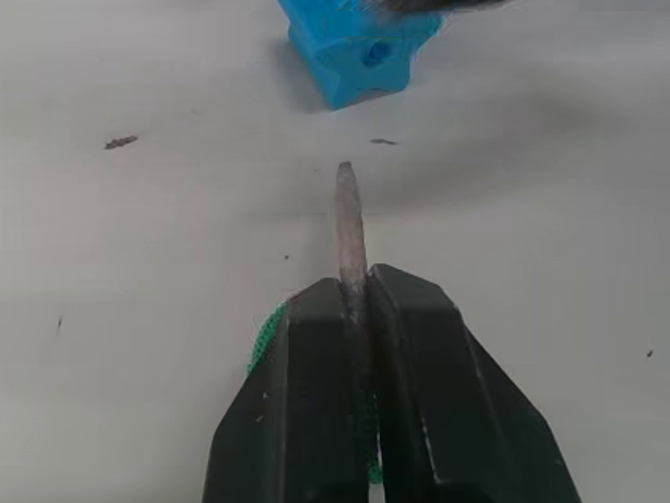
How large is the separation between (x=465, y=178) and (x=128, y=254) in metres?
0.08

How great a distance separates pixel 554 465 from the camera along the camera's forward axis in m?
0.06

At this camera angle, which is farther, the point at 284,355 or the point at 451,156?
the point at 451,156

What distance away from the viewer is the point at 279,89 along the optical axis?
15.4 centimetres

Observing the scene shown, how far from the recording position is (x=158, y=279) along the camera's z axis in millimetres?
122

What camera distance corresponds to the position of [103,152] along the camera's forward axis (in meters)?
0.14

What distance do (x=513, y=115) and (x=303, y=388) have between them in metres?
0.11

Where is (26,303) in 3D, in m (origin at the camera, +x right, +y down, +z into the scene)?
(-0.060, 0.010, 0.117)

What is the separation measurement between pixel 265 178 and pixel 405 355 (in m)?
0.08

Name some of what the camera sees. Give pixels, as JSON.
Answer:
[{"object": "blue block", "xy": [352, 14]}]

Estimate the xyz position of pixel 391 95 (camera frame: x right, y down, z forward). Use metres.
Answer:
(0.014, -0.039, 0.155)

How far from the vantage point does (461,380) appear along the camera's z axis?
6.9 cm

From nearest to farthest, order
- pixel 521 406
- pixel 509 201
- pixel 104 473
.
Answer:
pixel 521 406 < pixel 104 473 < pixel 509 201

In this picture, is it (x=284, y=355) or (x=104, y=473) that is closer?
(x=284, y=355)

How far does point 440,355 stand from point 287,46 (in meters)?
0.11

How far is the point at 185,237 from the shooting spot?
0.13m

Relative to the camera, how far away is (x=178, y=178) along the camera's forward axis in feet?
0.44

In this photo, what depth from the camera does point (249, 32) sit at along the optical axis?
0.16m
